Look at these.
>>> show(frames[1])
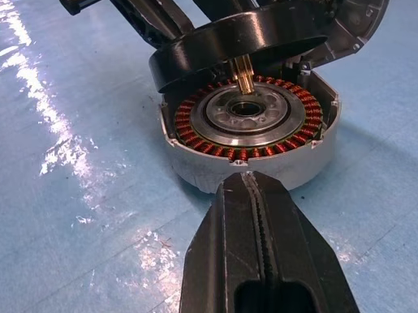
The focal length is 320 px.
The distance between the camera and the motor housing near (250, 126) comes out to 6.6 inches.
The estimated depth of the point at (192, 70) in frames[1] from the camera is 5.6 inches.
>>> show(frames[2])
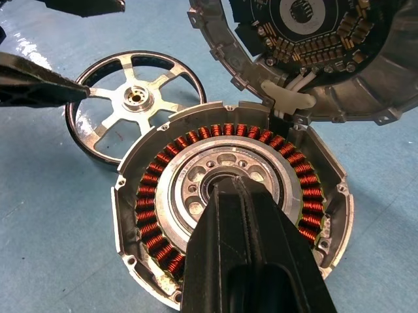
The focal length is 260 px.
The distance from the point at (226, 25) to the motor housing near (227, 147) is 2.1 inches.
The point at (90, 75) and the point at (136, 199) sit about 4.1 inches from each other.
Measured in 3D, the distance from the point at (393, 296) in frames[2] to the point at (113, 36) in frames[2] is 11.8 inches.
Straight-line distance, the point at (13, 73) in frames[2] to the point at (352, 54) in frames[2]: 5.5 inches.
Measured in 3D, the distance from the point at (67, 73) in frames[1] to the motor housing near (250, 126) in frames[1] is 8.6 inches.
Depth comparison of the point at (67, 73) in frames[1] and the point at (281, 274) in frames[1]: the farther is the point at (67, 73) in frames[1].
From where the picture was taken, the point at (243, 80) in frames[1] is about 7.0 inches away.
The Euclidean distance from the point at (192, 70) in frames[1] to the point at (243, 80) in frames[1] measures 1.7 inches.
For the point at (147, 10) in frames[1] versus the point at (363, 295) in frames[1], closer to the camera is the point at (363, 295) in frames[1].
